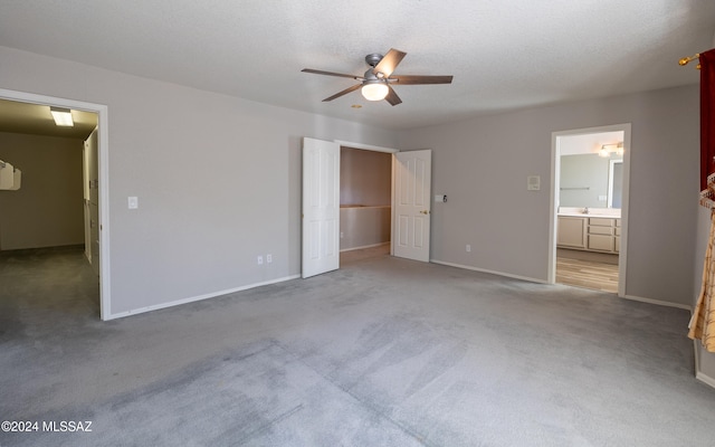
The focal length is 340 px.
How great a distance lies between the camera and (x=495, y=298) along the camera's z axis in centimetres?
411

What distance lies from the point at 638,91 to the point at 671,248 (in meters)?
1.87

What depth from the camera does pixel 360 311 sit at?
3.67 meters

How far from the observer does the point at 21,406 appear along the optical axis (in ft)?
6.64

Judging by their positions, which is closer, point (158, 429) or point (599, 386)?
point (158, 429)

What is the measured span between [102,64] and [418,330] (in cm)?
385

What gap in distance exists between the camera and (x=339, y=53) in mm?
2896

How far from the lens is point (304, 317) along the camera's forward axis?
3.46 meters

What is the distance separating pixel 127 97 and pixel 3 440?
9.76ft

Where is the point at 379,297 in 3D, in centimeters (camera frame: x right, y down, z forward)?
(26, 90, 413)

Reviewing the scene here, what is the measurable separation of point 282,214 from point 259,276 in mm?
921

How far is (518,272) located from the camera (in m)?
5.13

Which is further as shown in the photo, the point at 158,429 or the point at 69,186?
the point at 69,186

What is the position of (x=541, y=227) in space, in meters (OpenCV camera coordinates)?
(2.63, 0.06, 4.88)

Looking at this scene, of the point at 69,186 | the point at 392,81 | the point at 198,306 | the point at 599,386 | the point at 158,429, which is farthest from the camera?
the point at 69,186

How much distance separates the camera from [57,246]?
7.50m

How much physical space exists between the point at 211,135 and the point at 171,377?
2.75m

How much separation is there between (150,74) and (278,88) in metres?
1.28

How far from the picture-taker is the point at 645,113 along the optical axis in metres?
4.01

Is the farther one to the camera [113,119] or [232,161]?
[232,161]

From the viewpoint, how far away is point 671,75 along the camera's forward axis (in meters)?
3.43

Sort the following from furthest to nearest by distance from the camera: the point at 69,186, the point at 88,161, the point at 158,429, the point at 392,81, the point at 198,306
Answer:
the point at 69,186
the point at 88,161
the point at 198,306
the point at 392,81
the point at 158,429

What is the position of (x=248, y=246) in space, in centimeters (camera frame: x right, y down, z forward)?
(-144, 30, 451)
